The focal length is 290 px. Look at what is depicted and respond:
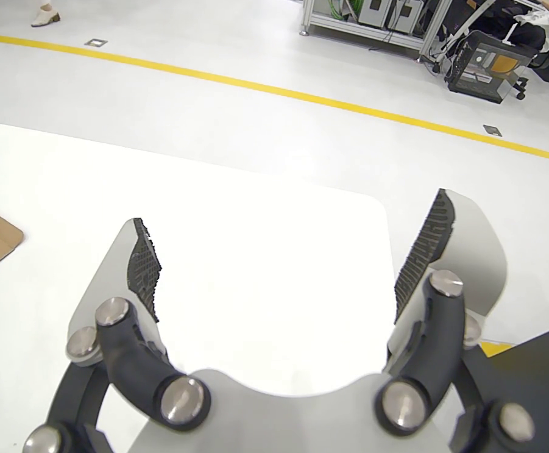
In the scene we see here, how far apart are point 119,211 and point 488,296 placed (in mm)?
396

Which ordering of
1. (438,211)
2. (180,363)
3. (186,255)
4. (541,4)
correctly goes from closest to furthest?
(438,211) → (180,363) → (186,255) → (541,4)

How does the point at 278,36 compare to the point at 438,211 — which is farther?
the point at 278,36

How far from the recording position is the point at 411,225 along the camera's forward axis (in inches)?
51.13

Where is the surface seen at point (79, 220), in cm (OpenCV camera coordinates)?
(-23.7, -0.7, 36.8)

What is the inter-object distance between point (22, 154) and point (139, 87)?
1.604m

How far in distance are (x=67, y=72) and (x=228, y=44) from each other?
1.114 m

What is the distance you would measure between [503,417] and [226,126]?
1.685 meters

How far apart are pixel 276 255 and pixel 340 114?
164.9cm

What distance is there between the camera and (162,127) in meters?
1.560

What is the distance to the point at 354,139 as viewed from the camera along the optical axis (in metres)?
1.640

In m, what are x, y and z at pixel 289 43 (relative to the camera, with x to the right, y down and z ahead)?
(0.100, -1.556, 2.385)

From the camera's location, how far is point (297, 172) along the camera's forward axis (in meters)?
1.436

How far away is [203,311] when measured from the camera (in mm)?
314

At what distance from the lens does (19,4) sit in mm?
2473

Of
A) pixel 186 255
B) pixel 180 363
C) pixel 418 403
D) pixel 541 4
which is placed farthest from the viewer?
pixel 541 4

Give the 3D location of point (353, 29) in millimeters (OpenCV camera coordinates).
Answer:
(679, -1741, 2408)

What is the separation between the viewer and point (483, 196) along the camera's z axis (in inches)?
57.91

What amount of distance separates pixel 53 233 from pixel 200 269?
17.6 cm

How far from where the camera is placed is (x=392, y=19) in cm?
230.5

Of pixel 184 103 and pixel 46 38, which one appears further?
pixel 46 38

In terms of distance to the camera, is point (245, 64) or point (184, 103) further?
point (245, 64)

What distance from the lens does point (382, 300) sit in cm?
33.7
